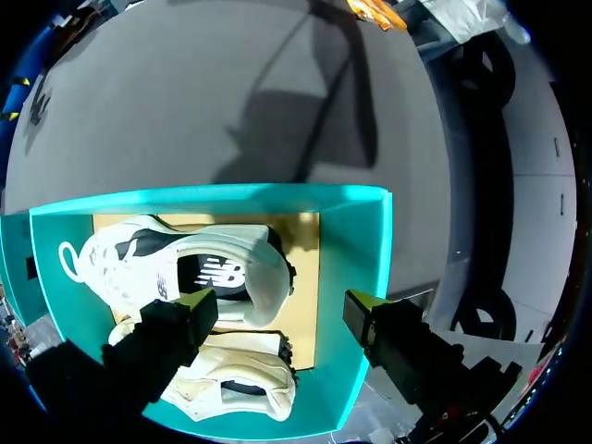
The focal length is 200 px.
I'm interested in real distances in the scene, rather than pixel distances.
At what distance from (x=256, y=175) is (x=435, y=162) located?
0.318 m

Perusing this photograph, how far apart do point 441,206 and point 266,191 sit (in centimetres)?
35.2

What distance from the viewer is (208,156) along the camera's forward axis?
224 millimetres

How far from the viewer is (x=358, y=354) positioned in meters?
0.131

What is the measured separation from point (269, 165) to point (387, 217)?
16.6 centimetres

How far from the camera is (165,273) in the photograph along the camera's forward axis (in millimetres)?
129

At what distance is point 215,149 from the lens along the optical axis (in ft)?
0.737

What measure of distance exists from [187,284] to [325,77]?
0.333 m

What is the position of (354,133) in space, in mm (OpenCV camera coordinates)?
(94, -125, 249)

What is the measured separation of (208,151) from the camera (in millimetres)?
224

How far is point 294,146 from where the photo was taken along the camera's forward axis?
239mm

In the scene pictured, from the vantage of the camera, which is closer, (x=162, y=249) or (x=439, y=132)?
(x=162, y=249)

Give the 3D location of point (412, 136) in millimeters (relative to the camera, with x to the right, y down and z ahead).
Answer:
(211, -145, 265)

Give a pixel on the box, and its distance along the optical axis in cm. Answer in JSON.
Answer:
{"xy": [356, 240], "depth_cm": 14.8}

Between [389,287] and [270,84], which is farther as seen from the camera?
[389,287]

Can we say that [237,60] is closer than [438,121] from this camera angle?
Yes

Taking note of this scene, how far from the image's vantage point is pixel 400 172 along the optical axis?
0.867 feet

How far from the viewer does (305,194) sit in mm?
103
